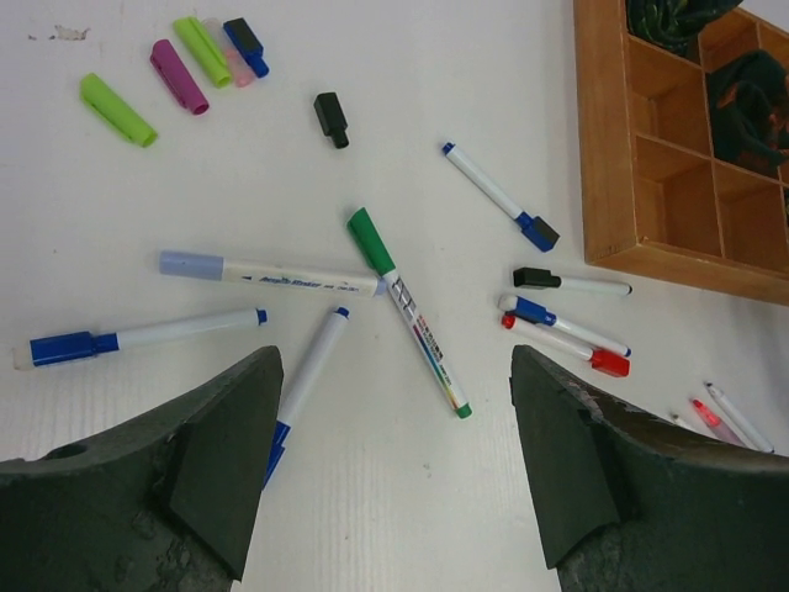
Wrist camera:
how far in front of the tool tip is the black cap @ (331, 120), along the approach
Use millimetres. Roughly is fine. Say it as you would aloud. -> one hundred eighty-nine millimetres
Must the jaws be moved left so they line up with the blue-tipped pen @ (308, 376)? (Y/N) -> Y
What's nearer the fingertips, the blue cap @ (244, 45) or the brown tray @ (604, 148)? -> the blue cap
Tell me which is closer to the gripper: the green pen @ (407, 315) or the green cap @ (117, 109). -> the green pen
Align with the purple cap @ (179, 75): left or right? -> left
Find the depth of the blue-tipped pen @ (308, 376). Use millimetres. Roughly is fine. Say it as you would aloud. -> two hundred fifty-nine millimetres
What lateral correction lines the TCP up with the pink cap @ (238, 68) (millimetres)? Roughly is fine. Say it as you would aloud. -> ninety-three millimetres left
